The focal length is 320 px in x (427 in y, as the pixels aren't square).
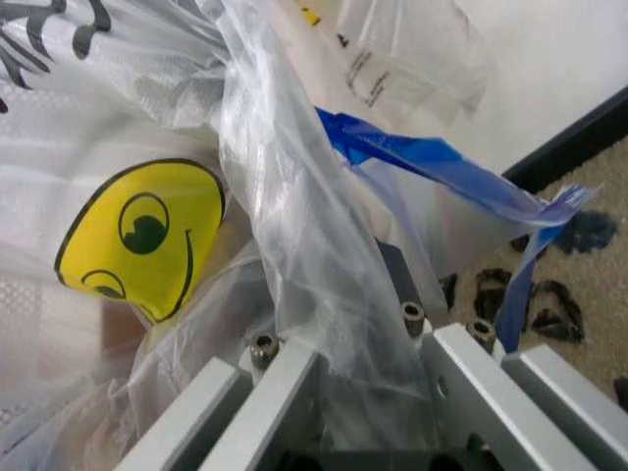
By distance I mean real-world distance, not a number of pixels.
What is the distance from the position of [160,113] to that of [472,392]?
120mm

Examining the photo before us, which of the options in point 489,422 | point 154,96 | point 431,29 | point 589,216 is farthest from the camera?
point 589,216

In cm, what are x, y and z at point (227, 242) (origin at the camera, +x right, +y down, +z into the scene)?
(-3.7, 0.2, 14.3)

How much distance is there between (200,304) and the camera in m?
0.137

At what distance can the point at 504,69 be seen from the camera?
33.9 cm

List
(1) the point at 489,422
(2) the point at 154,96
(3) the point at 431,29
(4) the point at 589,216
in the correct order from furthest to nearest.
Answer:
(4) the point at 589,216 → (3) the point at 431,29 → (2) the point at 154,96 → (1) the point at 489,422

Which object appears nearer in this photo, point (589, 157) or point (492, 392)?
point (492, 392)

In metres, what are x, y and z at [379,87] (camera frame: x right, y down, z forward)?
(0.077, -0.123, 0.352)

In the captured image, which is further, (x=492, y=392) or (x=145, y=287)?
(x=145, y=287)

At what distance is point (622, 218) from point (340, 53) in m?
0.335

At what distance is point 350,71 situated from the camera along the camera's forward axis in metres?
0.333

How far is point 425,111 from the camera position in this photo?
1.204ft

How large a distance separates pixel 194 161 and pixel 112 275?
0.049m

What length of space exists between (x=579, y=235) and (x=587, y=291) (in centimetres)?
5.3

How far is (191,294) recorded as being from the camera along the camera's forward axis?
0.138m

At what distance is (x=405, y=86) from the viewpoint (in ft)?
1.154

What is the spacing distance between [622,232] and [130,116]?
1.511ft

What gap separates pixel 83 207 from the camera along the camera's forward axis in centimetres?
12.6

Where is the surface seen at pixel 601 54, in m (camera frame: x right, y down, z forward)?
(0.302, -0.142, 0.328)

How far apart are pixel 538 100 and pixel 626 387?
230 mm

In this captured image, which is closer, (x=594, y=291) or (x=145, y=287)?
(x=145, y=287)

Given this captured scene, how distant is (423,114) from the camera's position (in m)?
0.369

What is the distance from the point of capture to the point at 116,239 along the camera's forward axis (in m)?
0.128
